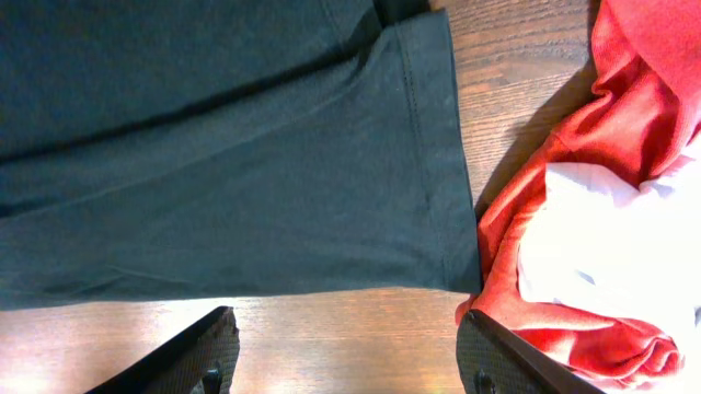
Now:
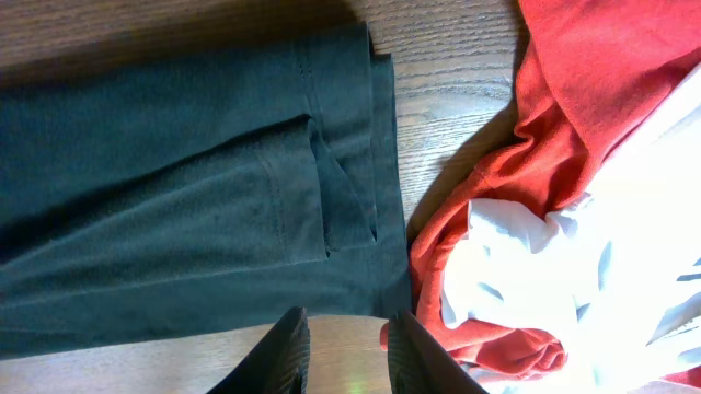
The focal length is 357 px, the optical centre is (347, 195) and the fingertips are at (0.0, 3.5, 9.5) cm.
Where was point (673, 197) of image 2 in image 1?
out of view
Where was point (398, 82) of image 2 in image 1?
[470, 49]
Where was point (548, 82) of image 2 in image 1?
[625, 32]
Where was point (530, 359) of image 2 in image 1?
[635, 360]
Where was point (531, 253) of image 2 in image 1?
[622, 221]
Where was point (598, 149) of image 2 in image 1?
[690, 95]
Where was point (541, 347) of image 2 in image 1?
[647, 343]
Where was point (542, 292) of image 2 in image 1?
[642, 275]
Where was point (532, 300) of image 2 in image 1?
[630, 283]
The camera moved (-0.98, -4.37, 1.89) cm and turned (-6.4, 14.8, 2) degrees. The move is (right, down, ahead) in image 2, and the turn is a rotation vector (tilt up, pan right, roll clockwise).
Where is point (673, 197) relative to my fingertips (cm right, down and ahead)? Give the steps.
Match in image 1: out of view, so can't triangulate
Depth by eye ≈ 19.3 cm
Right of the camera ≈ 17.9 cm
Down from the camera ≈ 0.1 cm
Offset = (right, down, depth) - fingertips = (17.9, 0.1, 19.3) - (0.0, 3.5, 9.5) = (17.9, -3.4, 9.8) cm
Would the fingertips close on that exact spot? no
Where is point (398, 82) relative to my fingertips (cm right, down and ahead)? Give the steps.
Match in image 1: (470, 49)
Lens distortion: small
Corrected for the turn = (470, 49) rotated by (6.4, -14.8, -2) degrees = (371, 6)
Shift in y = 6 - 82 = -76 px
Pixels from centre = 6 - 195 = -189 px
Depth = (focal length · move down - pixels from centre · move ahead) / shift = (357 · (-4.37) - (-189) · 1.89) / (-76) = (-1560.09 - (-357.21)) / (-76) = -1202.88 / (-76) = 15.8 cm
Right of the camera = (x - centre x) · depth / focal length = (398 - 347) · 15.8 / 357 = 2.3 cm
Down from the camera = (y - centre y) · depth / focal length = (82 - 195) · 15.8 / 357 = -5.0 cm
Offset = (right, down, depth) - fingertips = (2.3, -5.0, 15.8) - (0.0, 3.5, 9.5) = (2.3, -8.5, 6.3) cm
Would the fingertips close on that exact spot? no
